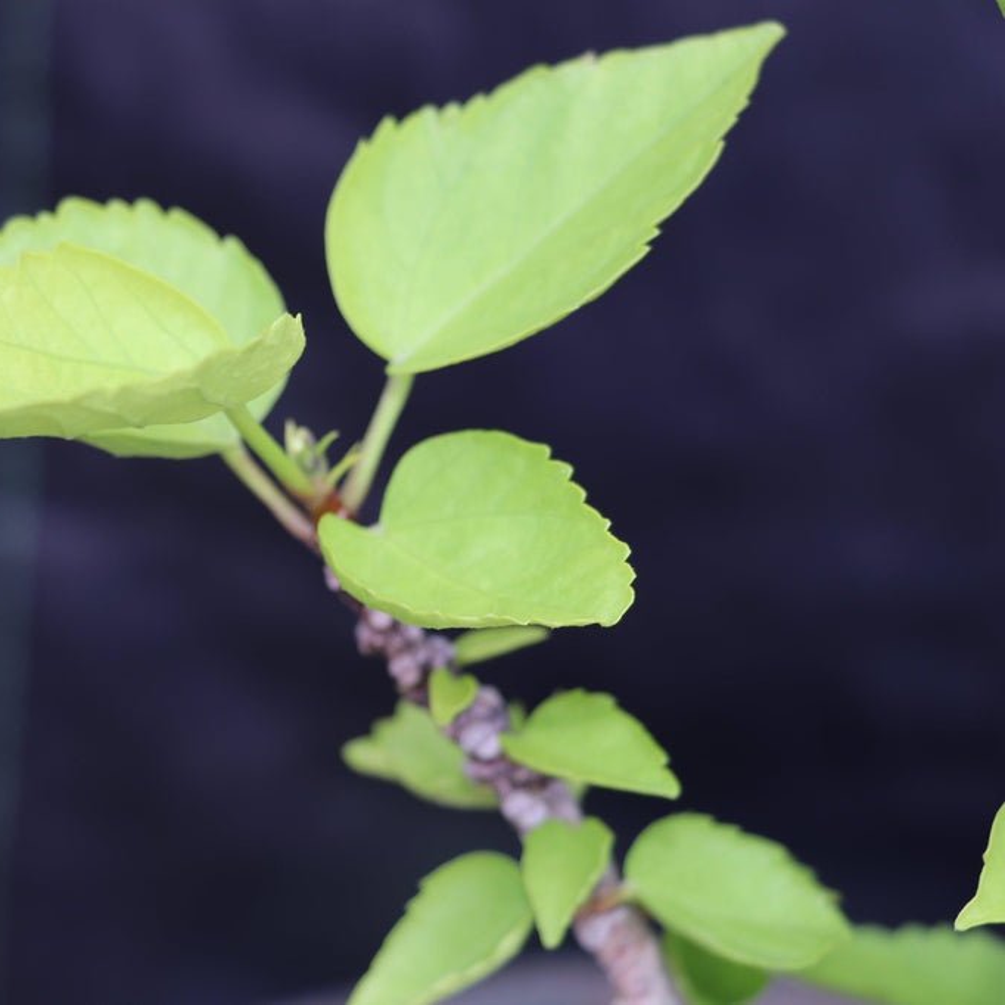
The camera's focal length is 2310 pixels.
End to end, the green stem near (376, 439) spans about 0.018 m.
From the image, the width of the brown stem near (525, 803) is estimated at 0.008 m.
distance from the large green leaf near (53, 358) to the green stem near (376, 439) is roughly 0.053 m
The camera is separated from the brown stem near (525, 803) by 0.299 m.
